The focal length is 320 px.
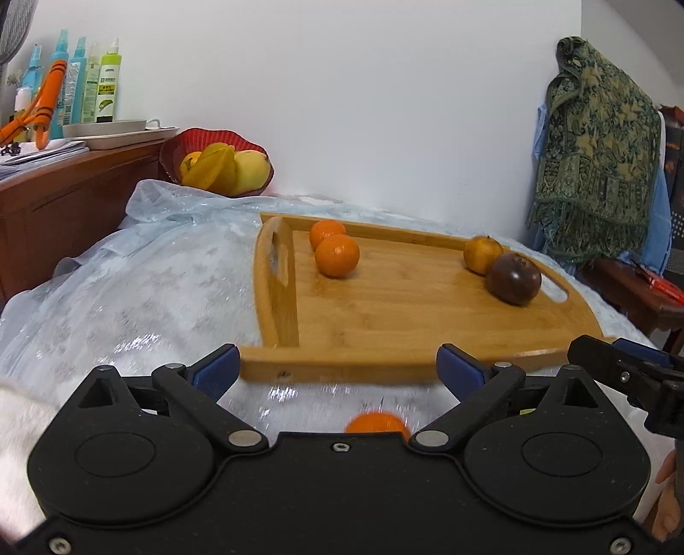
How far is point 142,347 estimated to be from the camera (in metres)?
0.188

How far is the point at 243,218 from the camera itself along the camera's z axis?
0.412m

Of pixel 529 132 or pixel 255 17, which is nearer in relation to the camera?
pixel 255 17

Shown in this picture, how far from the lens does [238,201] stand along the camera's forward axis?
1.432 feet

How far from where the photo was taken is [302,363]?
174 millimetres

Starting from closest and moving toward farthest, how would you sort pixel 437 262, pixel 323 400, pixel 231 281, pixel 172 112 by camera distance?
pixel 323 400, pixel 231 281, pixel 437 262, pixel 172 112

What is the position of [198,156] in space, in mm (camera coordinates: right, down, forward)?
(-251, -200, 501)

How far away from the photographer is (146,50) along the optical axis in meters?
0.514

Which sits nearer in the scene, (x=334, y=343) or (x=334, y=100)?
(x=334, y=343)

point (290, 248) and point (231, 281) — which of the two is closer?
point (231, 281)

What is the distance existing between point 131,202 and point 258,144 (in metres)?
0.373

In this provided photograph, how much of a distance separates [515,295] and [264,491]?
0.330 m

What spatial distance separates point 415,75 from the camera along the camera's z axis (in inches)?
24.77

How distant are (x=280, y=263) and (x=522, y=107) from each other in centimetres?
78.8

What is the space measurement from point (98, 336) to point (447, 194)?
0.775m

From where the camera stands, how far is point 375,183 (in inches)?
29.05

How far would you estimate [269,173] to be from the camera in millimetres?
552

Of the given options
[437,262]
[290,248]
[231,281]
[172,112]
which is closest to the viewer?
[231,281]

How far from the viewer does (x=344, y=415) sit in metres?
0.172

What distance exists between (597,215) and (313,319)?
35.23 inches

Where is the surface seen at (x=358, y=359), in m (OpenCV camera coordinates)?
(0.010, 0.052, 0.181)

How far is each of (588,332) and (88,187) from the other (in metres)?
0.621

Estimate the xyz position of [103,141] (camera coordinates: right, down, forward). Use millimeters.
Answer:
(-346, -187, 343)
